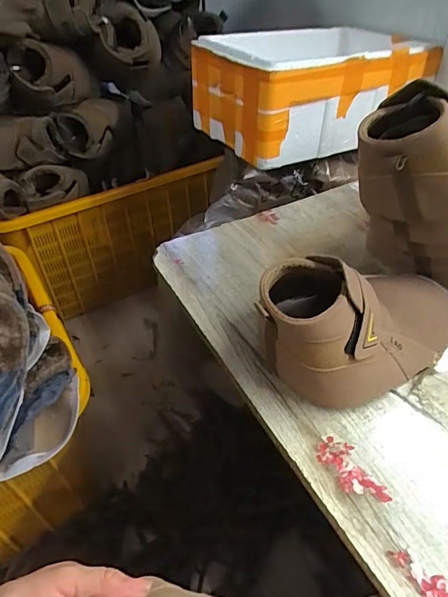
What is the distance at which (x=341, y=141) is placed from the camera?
0.803 m

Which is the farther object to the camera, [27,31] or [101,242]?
[101,242]

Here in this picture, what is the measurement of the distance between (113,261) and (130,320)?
0.190 m

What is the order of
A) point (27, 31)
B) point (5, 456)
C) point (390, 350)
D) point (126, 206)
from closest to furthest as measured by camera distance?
1. point (390, 350)
2. point (5, 456)
3. point (27, 31)
4. point (126, 206)

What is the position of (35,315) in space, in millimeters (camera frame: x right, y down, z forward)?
(-278, 26, 633)

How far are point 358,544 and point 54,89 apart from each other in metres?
1.006

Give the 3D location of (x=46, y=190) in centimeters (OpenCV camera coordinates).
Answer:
(-43.6, -26.5, 105.4)

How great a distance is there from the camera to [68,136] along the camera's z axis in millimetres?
1043

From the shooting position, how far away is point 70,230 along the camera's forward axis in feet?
3.819

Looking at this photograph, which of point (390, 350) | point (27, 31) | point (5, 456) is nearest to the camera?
point (390, 350)

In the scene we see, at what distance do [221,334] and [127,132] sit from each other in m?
0.803

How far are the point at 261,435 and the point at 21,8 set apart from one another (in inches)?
38.74

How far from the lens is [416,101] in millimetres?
452

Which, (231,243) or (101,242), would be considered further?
(101,242)

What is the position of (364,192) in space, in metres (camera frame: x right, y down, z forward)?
(0.165, -0.124, 0.498)

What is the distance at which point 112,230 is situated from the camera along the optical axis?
1244 mm

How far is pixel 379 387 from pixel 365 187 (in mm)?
223

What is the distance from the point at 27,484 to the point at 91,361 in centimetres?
55.5

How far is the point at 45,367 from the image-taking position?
2.124 ft

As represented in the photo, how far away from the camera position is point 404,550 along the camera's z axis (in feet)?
1.095

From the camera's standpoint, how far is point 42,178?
1032mm

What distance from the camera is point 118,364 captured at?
1209 mm

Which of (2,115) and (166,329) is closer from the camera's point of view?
(2,115)
